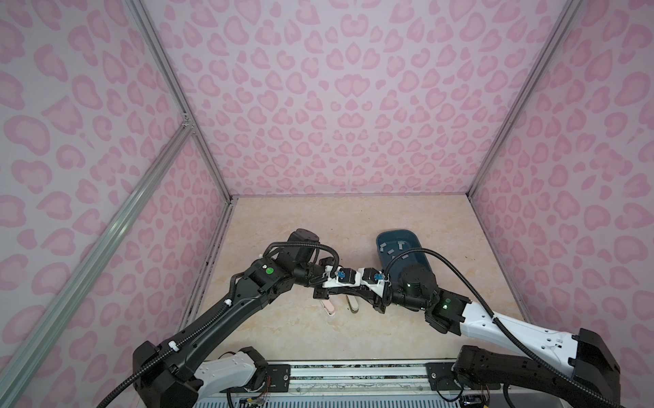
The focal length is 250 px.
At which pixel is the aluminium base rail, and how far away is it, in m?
(445, 378), 0.741 m
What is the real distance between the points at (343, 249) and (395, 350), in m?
0.406
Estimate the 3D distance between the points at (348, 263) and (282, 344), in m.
0.367
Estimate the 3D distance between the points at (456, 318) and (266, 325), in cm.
60.1
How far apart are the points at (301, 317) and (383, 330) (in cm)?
27.7
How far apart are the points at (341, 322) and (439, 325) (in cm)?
38.4
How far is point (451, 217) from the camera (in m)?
1.143
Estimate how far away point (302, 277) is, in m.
0.586
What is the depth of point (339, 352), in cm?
80.1
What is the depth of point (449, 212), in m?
1.177
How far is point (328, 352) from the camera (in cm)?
80.2
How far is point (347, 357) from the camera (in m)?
0.790
